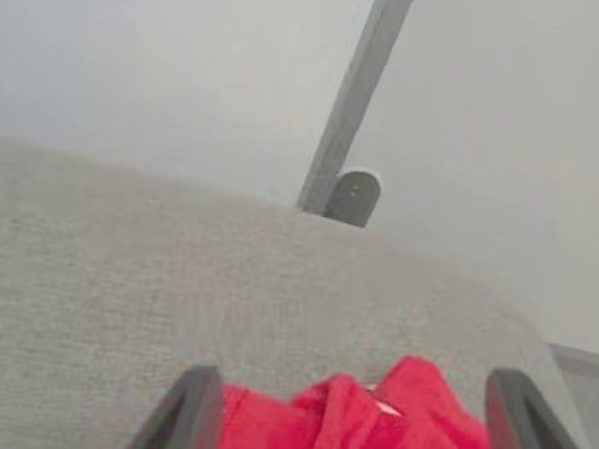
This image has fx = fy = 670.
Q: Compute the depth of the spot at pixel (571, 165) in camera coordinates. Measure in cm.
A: 65.6
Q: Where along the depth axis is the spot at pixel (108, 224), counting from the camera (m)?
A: 0.321
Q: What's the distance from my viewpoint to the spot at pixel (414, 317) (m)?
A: 0.352
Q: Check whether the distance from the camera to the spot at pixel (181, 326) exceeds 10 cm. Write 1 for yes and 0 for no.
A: 1
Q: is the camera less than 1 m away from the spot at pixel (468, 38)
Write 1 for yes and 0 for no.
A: 1
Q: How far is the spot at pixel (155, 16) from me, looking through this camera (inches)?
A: 18.7
